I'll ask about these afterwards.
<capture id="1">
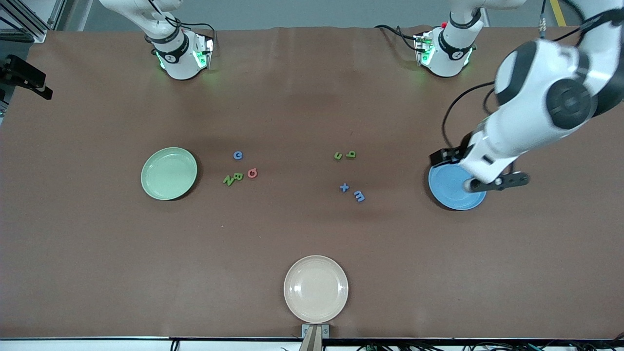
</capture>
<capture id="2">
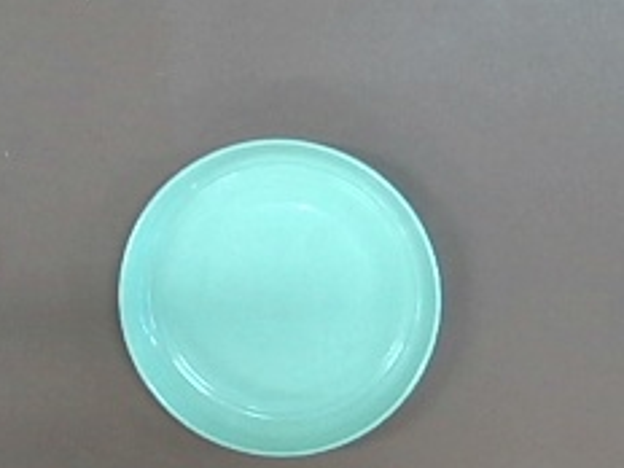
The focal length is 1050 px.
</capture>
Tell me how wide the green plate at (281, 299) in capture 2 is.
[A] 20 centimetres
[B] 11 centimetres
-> A
